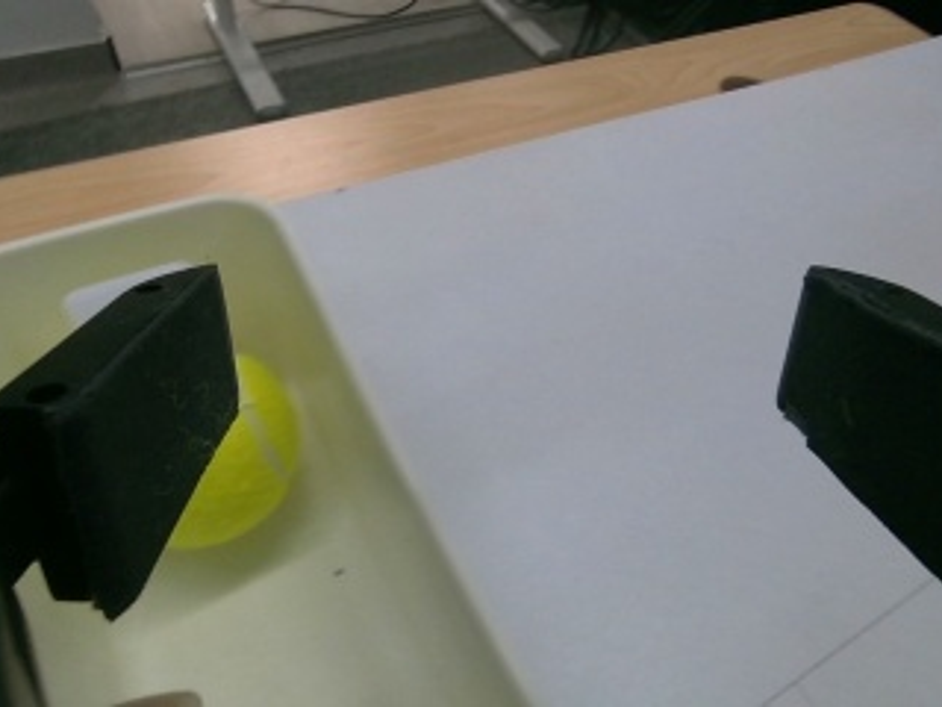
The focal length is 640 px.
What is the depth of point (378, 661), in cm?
20.9
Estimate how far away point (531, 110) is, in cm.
45.8
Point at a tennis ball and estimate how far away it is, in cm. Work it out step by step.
Position in the image: (245, 481)
Edges: (218, 544), (278, 381)
Size in pixels = √((278 - 218)² + (544 - 381)²) = 174 px
Physical size ≈ 5.3 cm
Distance = focal length · physical size / size in pixels = 640 · 5.3 / 174 = 19.5 cm
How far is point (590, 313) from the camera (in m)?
0.316
